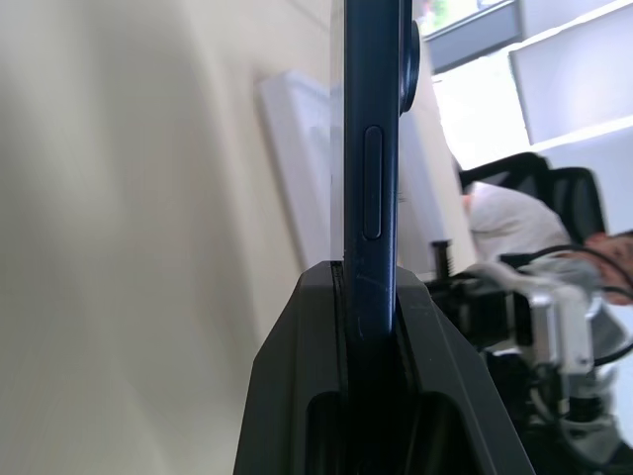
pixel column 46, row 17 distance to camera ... 0.135 m.
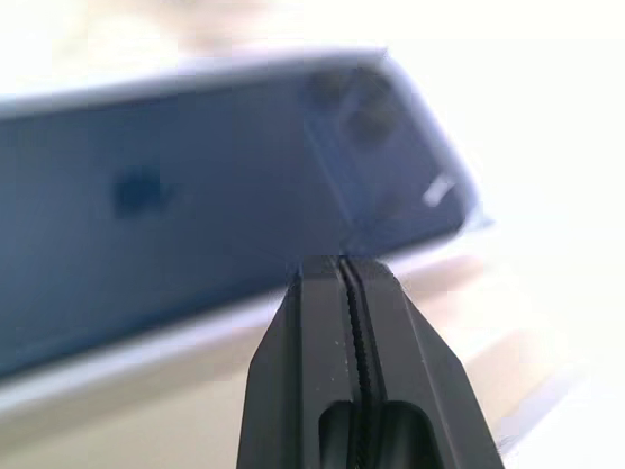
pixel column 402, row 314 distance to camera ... 0.072 m.
